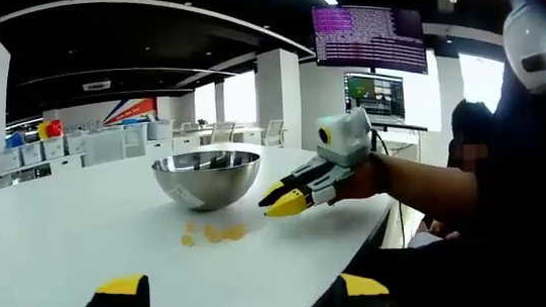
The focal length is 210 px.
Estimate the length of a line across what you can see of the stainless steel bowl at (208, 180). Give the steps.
Real size ~ 15.8 cm
Opposite edges: (157, 180), (253, 180)
Size in the image = 253 - 157 = 96 px
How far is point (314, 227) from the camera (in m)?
0.30
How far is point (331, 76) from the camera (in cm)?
436.3
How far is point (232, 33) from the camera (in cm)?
349.2
